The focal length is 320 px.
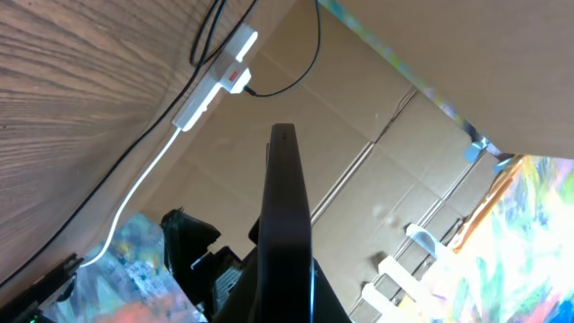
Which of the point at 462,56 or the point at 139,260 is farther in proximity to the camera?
the point at 139,260

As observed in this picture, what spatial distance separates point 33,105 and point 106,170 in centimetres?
22.5

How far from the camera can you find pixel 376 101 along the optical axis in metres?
0.98

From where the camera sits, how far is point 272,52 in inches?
36.53

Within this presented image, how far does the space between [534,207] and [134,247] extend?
1.34 meters

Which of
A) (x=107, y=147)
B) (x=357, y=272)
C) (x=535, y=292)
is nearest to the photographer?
(x=107, y=147)

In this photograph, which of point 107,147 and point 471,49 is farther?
point 471,49

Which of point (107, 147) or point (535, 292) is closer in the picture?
point (107, 147)

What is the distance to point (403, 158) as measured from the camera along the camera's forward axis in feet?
3.32

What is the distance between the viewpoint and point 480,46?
1.971ft

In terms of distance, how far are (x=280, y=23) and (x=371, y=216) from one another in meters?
0.66

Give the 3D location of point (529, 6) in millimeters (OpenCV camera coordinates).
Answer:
(355, -226, 453)

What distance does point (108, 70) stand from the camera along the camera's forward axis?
0.24 metres

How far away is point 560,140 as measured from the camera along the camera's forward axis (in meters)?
0.70

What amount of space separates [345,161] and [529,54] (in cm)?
55.1

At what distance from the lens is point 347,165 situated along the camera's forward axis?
1.00 metres

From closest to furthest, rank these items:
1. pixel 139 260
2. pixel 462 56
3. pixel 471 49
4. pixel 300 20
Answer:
pixel 471 49 < pixel 462 56 < pixel 300 20 < pixel 139 260

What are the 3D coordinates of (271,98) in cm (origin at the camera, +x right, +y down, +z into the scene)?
(-4.6, -18.8, 95.0)

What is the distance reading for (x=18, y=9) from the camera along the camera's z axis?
0.14 m

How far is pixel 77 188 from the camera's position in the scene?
347 millimetres

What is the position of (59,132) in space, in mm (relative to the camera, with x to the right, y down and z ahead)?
(-169, -21, 235)

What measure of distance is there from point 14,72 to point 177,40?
17.8 cm

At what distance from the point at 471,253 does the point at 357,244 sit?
414 millimetres
